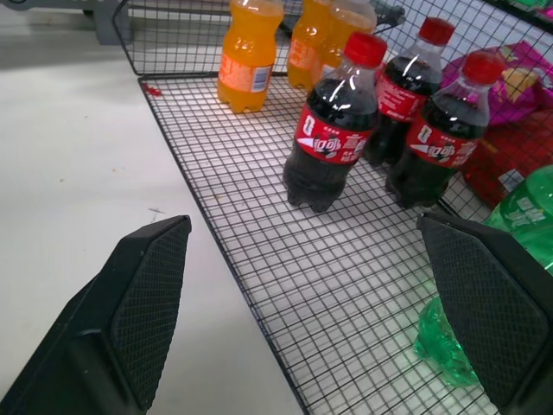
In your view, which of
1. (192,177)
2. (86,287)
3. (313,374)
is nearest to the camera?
(86,287)

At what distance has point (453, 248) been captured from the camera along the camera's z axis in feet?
0.277

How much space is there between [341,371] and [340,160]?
0.543 ft

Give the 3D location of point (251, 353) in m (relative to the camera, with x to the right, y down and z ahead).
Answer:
(-0.016, 0.100, 0.231)

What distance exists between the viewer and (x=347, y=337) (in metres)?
0.254

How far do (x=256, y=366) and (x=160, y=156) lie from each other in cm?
22.0

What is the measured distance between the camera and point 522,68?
16.69 inches

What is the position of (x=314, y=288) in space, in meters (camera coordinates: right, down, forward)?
(0.034, 0.067, 0.280)

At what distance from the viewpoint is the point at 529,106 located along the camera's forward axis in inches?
16.36

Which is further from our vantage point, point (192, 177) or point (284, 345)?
point (192, 177)

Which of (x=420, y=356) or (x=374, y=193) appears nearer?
(x=420, y=356)

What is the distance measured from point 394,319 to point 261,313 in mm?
111

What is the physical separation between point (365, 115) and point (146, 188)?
7.94 inches

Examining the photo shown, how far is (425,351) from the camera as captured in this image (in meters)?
0.250

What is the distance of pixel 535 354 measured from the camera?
0.061 metres

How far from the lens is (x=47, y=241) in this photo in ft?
0.820

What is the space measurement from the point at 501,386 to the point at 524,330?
14mm

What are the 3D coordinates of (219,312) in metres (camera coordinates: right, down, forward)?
(-0.039, 0.077, 0.245)

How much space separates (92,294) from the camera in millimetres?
62

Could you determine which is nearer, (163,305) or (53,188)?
(163,305)

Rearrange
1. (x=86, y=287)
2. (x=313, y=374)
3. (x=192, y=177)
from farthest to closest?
1. (x=192, y=177)
2. (x=313, y=374)
3. (x=86, y=287)

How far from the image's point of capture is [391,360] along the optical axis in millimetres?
251

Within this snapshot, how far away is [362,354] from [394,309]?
54mm
